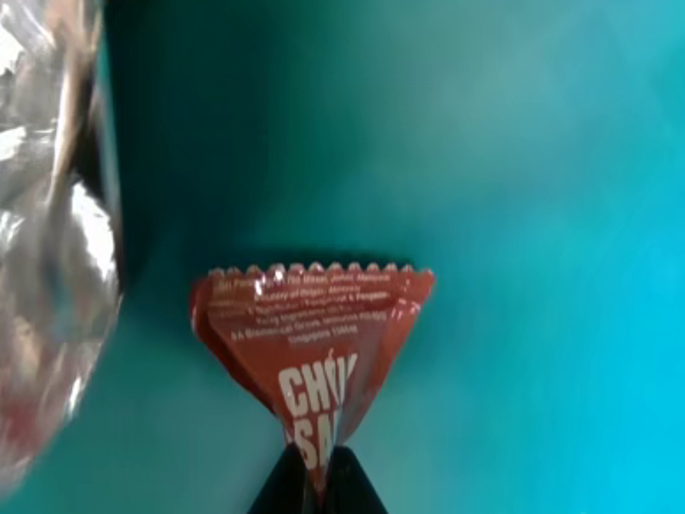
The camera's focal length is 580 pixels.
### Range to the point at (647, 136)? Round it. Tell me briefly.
Close to 10 centimetres.

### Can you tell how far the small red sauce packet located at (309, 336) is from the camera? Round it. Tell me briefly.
I'd estimate 9 centimetres.

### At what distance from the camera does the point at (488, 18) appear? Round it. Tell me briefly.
Estimated at 9 centimetres.

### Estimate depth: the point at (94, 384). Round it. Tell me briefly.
The camera is 10 centimetres from the point at (94, 384).

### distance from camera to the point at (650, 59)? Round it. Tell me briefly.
It's 9 centimetres away.

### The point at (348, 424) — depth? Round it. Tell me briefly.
9 centimetres.

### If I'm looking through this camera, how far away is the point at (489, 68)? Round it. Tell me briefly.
Its depth is about 9 centimetres.

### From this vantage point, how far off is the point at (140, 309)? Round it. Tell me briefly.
Depth: 10 centimetres.

